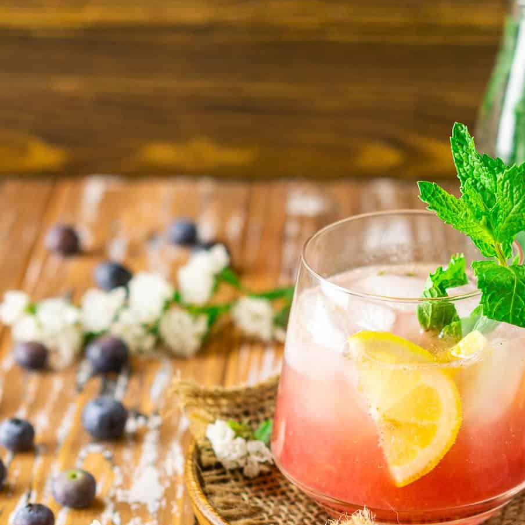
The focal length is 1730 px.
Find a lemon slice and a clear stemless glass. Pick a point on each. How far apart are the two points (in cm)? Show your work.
Lemon slice: pixel (406, 402), depth ≈ 56.8 cm
Clear stemless glass: pixel (403, 386), depth ≈ 56.8 cm
Offset in the image plane ≈ 0.5 cm
Depth offset = 56.8 − 56.8 = 0.0 cm
Straight-line distance = √(offset in the image plane² + depth offset²) = √(0.5² + 0.0²) = 0.5 cm
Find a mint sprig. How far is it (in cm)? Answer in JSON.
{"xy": [494, 230], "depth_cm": 58.8}
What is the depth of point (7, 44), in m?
0.98
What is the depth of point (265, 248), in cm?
89.0
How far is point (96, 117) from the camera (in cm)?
100.5
